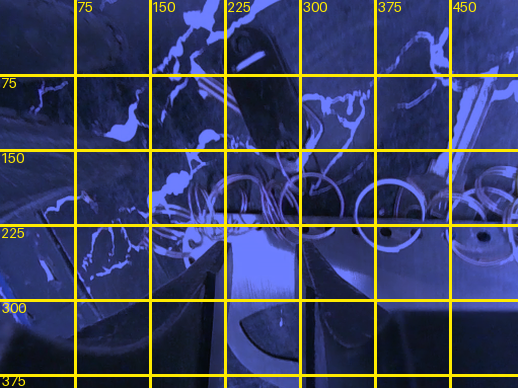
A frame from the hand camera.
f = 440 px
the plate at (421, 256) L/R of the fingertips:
Right.
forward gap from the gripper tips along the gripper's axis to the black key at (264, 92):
4.8 centimetres.
